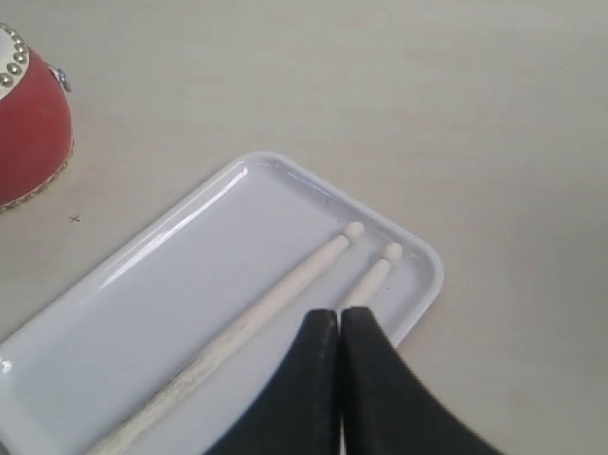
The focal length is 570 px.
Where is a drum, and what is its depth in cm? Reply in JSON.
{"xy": [15, 117], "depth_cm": 40.0}
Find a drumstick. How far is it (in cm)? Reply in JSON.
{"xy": [108, 449], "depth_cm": 32.6}
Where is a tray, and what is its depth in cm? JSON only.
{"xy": [103, 347], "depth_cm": 36.7}
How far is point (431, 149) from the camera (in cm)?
46.2
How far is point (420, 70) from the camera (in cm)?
52.7
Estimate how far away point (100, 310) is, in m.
0.384
